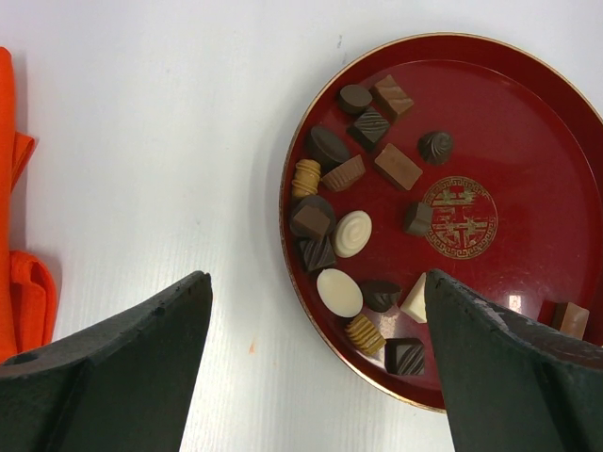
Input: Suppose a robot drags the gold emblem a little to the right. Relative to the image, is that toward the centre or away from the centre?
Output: away from the centre
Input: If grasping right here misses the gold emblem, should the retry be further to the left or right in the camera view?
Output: right
